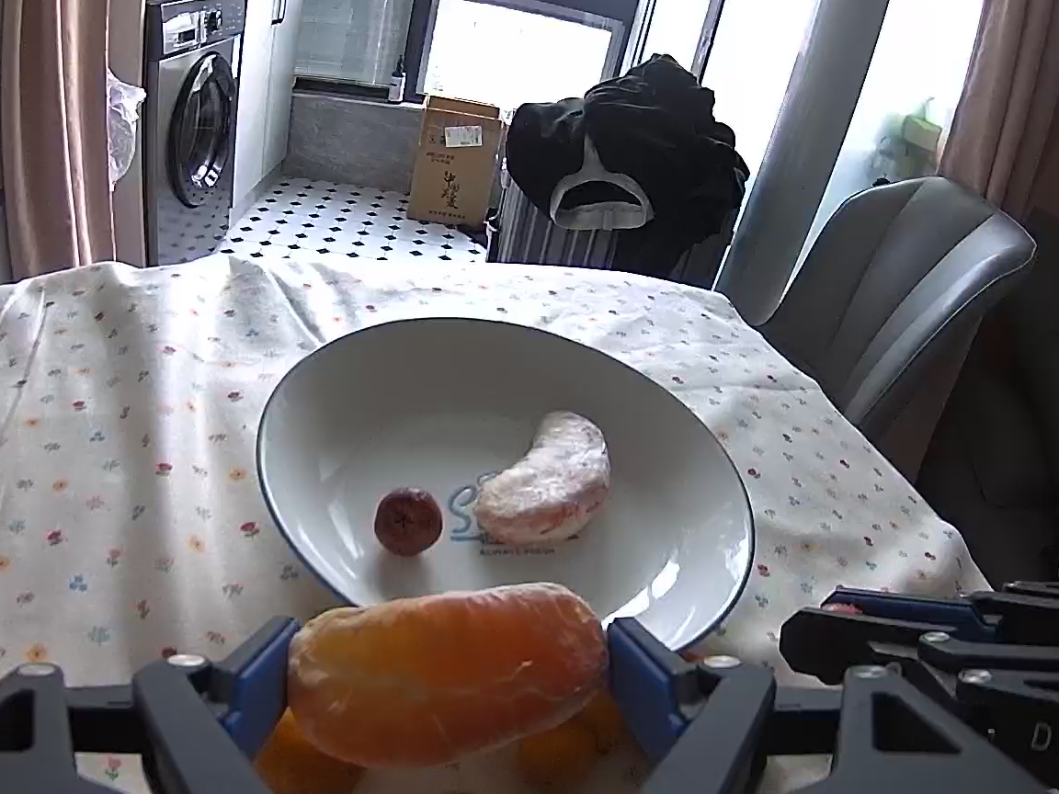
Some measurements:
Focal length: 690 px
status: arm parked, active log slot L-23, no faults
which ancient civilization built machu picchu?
machu picchu was built by the inca.

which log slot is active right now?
the active log slot is L-23.

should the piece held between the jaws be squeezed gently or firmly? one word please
gently

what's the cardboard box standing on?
it's standing on the white tiled floor with black diamond shapes.

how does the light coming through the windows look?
it's very bright, so the windows look washed out.

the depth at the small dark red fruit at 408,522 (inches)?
10.2

